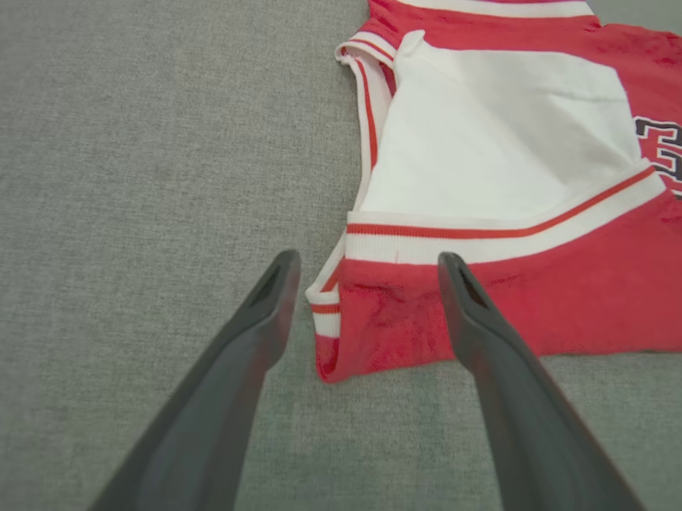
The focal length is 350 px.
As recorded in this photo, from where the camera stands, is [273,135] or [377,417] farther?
[273,135]

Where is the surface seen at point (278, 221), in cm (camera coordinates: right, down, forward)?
(-2.7, -1.5, 15.0)

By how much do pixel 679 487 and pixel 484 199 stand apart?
0.153m

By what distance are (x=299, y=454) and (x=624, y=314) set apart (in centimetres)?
15.3

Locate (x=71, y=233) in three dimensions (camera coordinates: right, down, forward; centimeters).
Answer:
(-10.7, -0.9, 14.0)

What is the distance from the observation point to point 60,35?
0.598 ft

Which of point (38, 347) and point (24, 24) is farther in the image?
point (24, 24)

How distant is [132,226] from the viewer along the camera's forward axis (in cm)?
14.3

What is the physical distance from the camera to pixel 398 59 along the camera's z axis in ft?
0.574

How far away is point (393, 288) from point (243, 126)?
107 millimetres

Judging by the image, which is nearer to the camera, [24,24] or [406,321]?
[406,321]

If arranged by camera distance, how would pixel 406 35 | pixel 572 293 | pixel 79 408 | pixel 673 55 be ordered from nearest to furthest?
pixel 79 408
pixel 572 293
pixel 406 35
pixel 673 55

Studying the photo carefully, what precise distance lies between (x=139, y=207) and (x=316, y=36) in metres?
0.139

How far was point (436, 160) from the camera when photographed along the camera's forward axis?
15.7cm

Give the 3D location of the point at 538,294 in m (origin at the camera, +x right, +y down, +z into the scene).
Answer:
(0.088, 0.017, 0.150)

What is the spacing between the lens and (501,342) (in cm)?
7.2

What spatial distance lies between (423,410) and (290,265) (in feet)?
0.274

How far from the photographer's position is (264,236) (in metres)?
0.147

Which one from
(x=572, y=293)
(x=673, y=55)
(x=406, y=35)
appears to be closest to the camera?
(x=572, y=293)

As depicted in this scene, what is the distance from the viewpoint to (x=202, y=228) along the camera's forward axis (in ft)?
0.478

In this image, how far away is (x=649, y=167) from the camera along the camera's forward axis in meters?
0.155

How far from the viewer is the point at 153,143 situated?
0.518 feet

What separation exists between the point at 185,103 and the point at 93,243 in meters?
0.078
